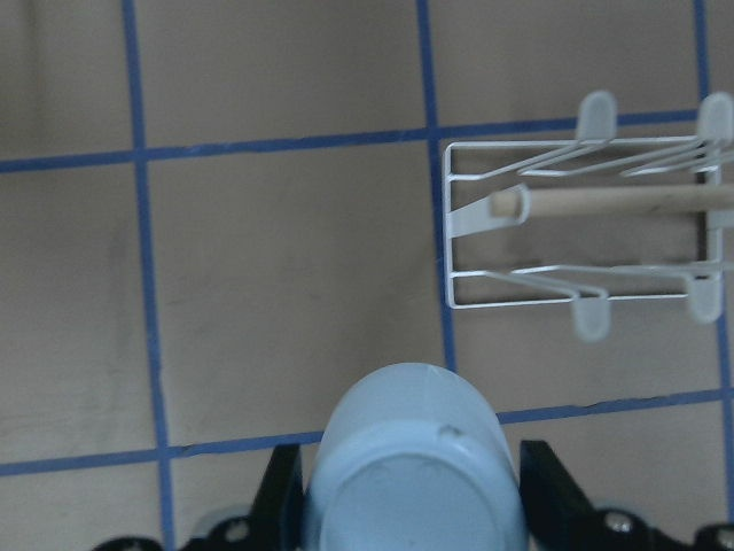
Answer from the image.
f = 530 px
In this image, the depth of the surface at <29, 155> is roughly 42.2 cm.
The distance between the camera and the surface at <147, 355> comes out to 42.9 cm.
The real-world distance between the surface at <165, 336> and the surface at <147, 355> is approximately 2.1 cm.
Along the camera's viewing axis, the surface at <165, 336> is 42.9 cm out.
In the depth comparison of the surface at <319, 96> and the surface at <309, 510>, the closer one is the surface at <309, 510>.
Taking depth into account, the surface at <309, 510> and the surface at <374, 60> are 39.1 cm apart.
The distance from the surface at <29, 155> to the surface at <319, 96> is 23.5 cm.
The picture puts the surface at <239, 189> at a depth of 43.1 cm.
